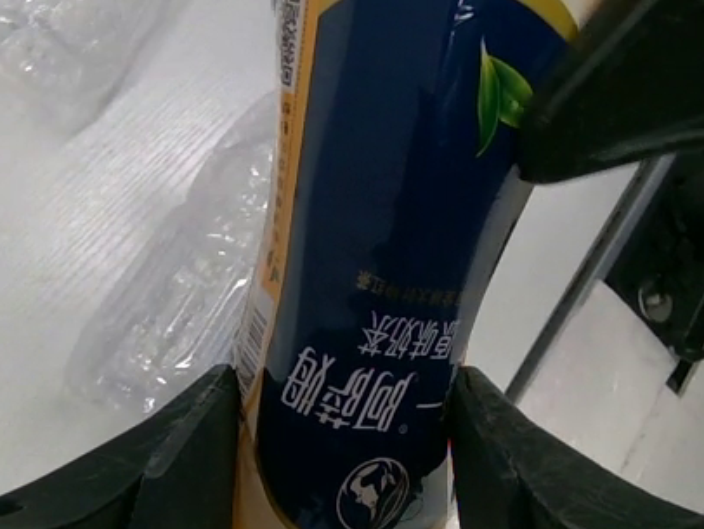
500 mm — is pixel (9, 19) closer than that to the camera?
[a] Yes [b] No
a
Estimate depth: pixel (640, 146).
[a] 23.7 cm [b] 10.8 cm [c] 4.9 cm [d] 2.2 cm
b
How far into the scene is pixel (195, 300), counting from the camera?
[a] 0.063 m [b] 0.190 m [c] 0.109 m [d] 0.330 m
d
